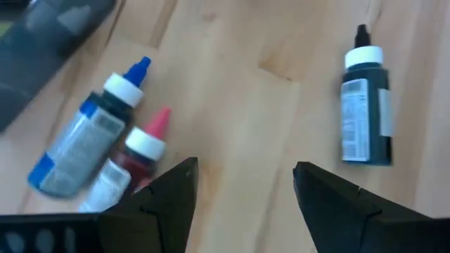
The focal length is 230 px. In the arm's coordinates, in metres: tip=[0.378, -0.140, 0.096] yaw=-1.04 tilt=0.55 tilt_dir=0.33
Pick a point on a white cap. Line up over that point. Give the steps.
White cap: pixel (117, 86)
Going straight down, the gripper lands at: (227, 169)
Gap right in the image ≈ -0.084 m
Gap up in the image ≈ 0.060 m
Image right, in the arm's axes = (cos(yaw), sin(yaw)) = (cos(-1.04), sin(-1.04)) = (0.506, -0.862)
Image up, in the arm's axes = (-sin(yaw), cos(yaw)) = (0.862, 0.506)
Move = gap right * image right + gap up * image up = -0.084 * (0.506, -0.862) + 0.060 * (0.862, 0.506) = (0.009, 0.103) m
Goal = tip + move = (0.378, -0.140) + (0.009, 0.103) = (0.387, -0.037) m
Distance to move = sqrt(0.009^2 + 0.103^2) = 0.103 m
Lined up before the move (within 0.02 m)? 0.103 >= 0.02, so no
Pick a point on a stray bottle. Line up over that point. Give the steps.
Stray bottle: pixel (65, 167)
Going straight down, the gripper lands at: (227, 169)
Gap right in the image ≈ -0.114 m
Gap up in the image ≈ 0.001 m
Image right, in the arm's axes = (cos(yaw), sin(yaw)) = (cos(-1.04), sin(-1.04)) = (0.506, -0.862)
Image up, in the arm's axes = (-sin(yaw), cos(yaw)) = (0.862, 0.506)
Move = gap right * image right + gap up * image up = -0.114 * (0.506, -0.862) + 0.001 * (0.862, 0.506) = (-0.057, 0.099) m
Goal = tip + move = (0.378, -0.140) + (-0.057, 0.099) = (0.321, -0.041) m
Distance to move = sqrt((-0.057)^2 + 0.099^2) = 0.114 m
Lined up before the move (within 0.02 m)? 0.114 >= 0.02, so no
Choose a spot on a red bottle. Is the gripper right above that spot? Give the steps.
Red bottle: pixel (127, 169)
Going straight down, the gripper lands at: (227, 169)
Gap right in the image ≈ -0.072 m
Gap up in the image ≈ -0.001 m
Image right, in the arm's axes = (cos(yaw), sin(yaw)) = (cos(-1.04), sin(-1.04)) = (0.506, -0.862)
Image up, in the arm's axes = (-sin(yaw), cos(yaw)) = (0.862, 0.506)
Move = gap right * image right + gap up * image up = -0.072 * (0.506, -0.862) + (-0.001) * (0.862, 0.506) = (-0.037, 0.062) m
Goal = tip + move = (0.378, -0.140) + (-0.037, 0.062) = (0.341, -0.078) m
Distance to move = sqrt((-0.037)^2 + 0.062^2) = 0.072 m
Lined up (within 0.02 m)? 0.072 >= 0.02, so no
